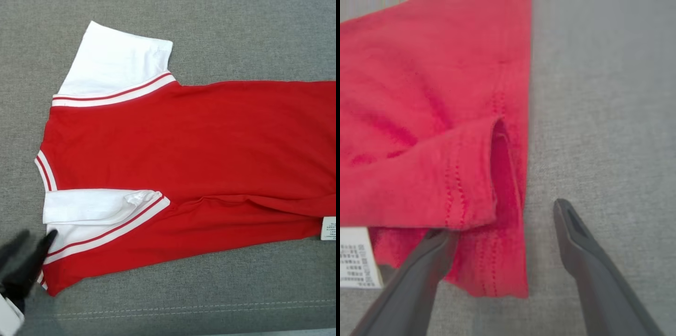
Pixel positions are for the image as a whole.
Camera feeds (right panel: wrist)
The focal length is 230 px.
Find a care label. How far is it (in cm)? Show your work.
Pixel: (348, 257)
Opposite edges: (343, 227), (359, 288)
Size in the image = √((359 − 343)² + (288 − 227)²) = 63 px
True size ≈ 2.7 cm
Depth = focal length × true size ÷ size in the image = 230 × 2.7 ÷ 63 = 9.9 cm
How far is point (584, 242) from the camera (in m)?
0.079
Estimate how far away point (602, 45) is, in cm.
12.5
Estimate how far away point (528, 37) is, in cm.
13.8
